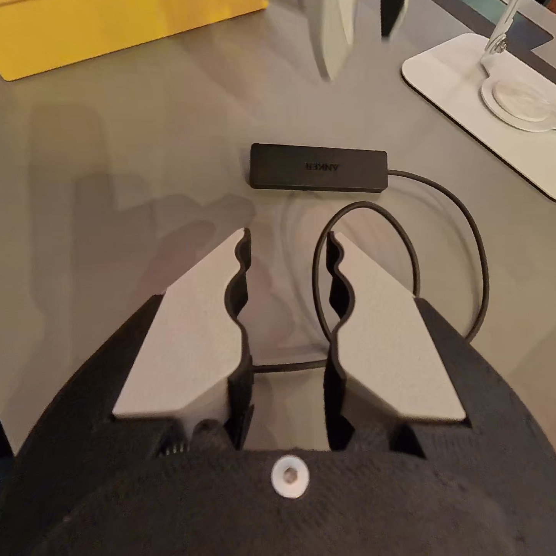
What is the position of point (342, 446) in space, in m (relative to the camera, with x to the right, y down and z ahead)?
(0.036, 0.092, 0.173)

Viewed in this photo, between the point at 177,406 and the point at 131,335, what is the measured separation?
0.026 metres

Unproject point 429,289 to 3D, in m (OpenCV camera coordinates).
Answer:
(0.109, 0.008, 0.219)

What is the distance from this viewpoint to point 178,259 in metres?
0.205

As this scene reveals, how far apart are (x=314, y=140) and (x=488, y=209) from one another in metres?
0.160

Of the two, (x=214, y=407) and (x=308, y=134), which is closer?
(x=214, y=407)

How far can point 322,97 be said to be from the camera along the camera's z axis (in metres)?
0.286

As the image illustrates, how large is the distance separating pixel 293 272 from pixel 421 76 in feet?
0.899

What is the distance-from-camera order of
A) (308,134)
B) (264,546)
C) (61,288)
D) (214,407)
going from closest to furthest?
(264,546) → (214,407) → (61,288) → (308,134)

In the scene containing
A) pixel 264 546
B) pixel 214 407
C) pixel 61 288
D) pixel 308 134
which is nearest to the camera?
pixel 264 546

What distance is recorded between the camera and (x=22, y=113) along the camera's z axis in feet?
0.770

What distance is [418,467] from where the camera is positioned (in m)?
0.052

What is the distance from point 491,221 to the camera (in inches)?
9.88

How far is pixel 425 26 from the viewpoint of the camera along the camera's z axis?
36.4 cm

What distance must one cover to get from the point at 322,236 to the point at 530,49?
0.424 m

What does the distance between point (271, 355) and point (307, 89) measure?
250 millimetres

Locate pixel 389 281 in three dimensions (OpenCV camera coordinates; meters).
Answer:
(0.036, 0.001, 0.099)

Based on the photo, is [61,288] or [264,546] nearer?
[264,546]

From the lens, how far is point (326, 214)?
0.234 m

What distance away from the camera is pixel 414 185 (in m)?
0.257

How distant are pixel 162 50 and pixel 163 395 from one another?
0.331 meters

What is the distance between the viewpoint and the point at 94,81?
0.256 metres
